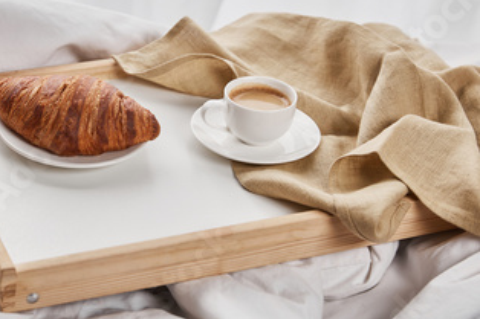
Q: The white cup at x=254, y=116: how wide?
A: about 6.3 cm
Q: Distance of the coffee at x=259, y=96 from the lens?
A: about 134.6 cm
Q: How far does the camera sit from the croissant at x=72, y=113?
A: about 128.5 cm
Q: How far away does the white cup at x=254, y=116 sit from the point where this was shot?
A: about 129.7 cm
